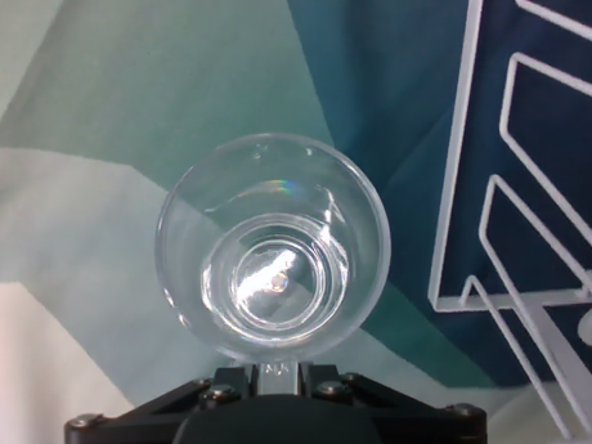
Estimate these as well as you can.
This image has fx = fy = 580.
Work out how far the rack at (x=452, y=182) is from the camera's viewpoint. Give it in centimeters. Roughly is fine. Depth: 36 cm.
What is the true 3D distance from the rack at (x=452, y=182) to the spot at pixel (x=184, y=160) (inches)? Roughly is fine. approx 6 in
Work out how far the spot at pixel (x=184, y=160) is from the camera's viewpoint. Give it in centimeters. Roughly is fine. About 34 cm.
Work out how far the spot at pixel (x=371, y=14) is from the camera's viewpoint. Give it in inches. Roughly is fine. Looks like 12 in.
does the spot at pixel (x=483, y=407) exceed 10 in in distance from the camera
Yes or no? Yes
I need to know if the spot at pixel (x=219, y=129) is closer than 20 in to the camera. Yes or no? Yes
